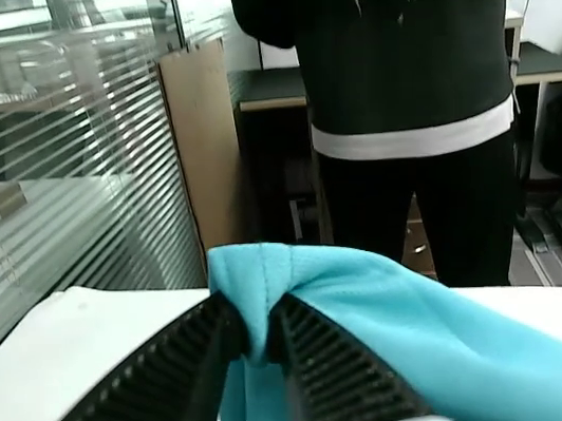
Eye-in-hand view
(1) Order the point at column 387, row 246 and the point at column 486, row 29 by distance to the camera: which is closest?
Solution: the point at column 486, row 29
(2) What's the z-distance of the point at column 438, row 56 from the camera?
Solution: 68.2 cm
(3) Work out whether the point at column 13, row 154 or the point at column 343, row 154 is the more distant one.
Solution: the point at column 343, row 154
(4) Checking: how far is the point at column 105, row 316 from my camera right now?
Solution: 61.0 cm
(5) Say whether the point at column 77, row 365 is located less than 100 cm from the camera that shot this. Write 1 for yes and 0 for no.
Solution: 1
(6) Tell me how far it is between the point at column 438, row 56 and the point at column 77, row 365.
Solution: 61.4 cm
